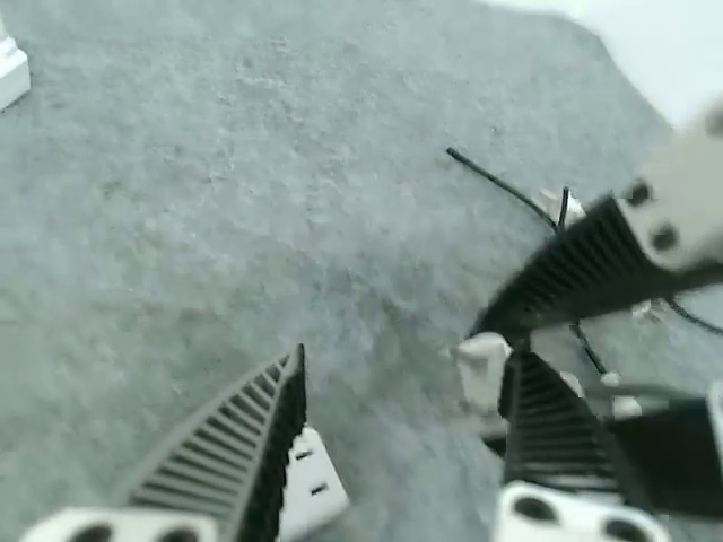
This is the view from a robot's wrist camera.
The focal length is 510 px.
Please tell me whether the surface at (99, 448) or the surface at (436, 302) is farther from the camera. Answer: The surface at (436, 302).
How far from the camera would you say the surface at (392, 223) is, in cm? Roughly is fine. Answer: 29 cm.
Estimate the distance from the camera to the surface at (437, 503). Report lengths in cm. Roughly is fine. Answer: 20 cm.
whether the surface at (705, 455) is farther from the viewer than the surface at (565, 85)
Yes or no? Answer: No.
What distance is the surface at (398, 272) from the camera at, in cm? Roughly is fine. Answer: 27 cm.
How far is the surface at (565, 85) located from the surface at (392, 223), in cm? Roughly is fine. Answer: 35 cm.
